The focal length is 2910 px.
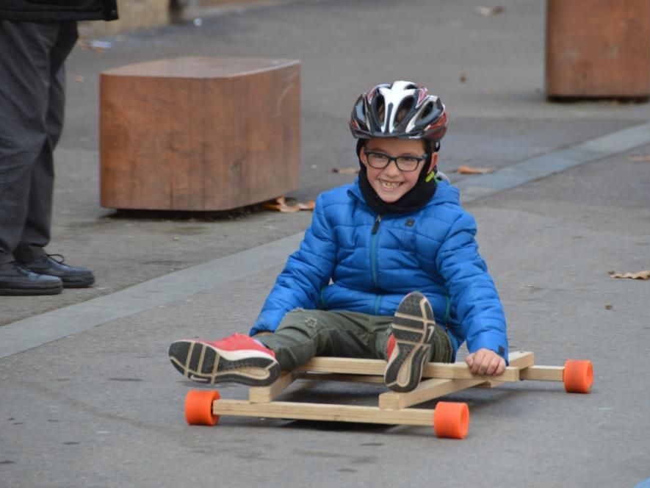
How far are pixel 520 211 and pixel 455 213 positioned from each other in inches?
284

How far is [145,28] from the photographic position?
36692mm

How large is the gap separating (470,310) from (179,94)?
6786mm

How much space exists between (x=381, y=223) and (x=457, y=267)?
39cm

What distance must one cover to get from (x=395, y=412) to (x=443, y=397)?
3.36ft

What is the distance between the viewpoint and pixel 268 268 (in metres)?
13.9

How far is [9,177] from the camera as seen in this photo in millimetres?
12417

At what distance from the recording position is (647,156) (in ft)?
67.9

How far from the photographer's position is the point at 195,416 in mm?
8962

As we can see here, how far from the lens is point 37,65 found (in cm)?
1241

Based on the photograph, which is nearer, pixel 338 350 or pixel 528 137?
pixel 338 350

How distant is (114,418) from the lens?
9.17 metres

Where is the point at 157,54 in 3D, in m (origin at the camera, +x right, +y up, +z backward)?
(-1.83, 2.07, -31.85)

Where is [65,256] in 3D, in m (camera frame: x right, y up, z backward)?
(-1.29, -0.06, -14.46)

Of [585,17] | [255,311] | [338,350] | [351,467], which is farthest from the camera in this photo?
[585,17]

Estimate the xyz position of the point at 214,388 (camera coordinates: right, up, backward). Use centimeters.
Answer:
(-38, -49, -998)

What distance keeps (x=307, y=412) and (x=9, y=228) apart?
13.3 feet

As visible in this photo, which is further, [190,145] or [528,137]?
[528,137]

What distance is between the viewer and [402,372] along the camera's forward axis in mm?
8773

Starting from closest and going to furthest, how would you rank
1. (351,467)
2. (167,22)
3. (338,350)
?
1. (351,467)
2. (338,350)
3. (167,22)

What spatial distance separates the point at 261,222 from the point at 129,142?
903 millimetres

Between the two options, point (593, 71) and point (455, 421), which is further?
point (593, 71)

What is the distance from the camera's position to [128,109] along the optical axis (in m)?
16.0
